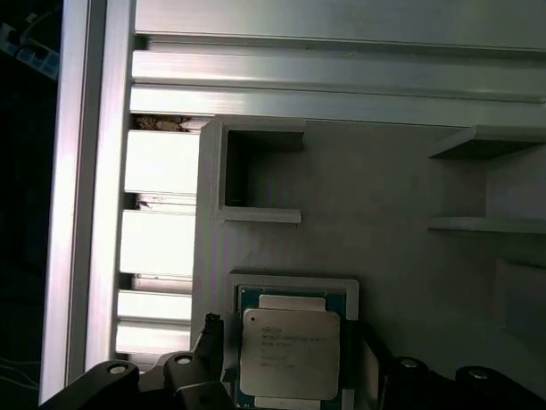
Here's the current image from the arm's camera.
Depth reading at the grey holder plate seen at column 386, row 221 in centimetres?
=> ~16.4 cm.
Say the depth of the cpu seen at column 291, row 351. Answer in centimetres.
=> ~14.8 cm.
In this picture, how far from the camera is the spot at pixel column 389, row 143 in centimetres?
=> ~16.5 cm.
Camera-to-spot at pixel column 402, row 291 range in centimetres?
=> ~16.3 cm.
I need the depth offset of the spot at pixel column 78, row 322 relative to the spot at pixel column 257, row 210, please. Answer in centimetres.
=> ~4.3 cm.
